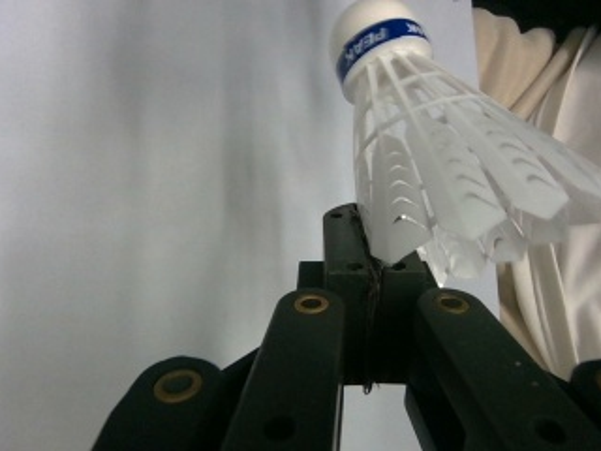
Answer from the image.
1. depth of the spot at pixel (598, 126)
9.9 inches
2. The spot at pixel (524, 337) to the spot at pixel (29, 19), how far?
12.9 inches
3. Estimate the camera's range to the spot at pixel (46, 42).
7.6 inches
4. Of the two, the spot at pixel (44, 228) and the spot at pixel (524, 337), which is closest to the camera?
the spot at pixel (44, 228)
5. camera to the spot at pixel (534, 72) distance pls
11.4 inches
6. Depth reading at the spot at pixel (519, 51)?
11.4 inches
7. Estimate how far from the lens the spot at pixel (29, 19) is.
7.6 inches
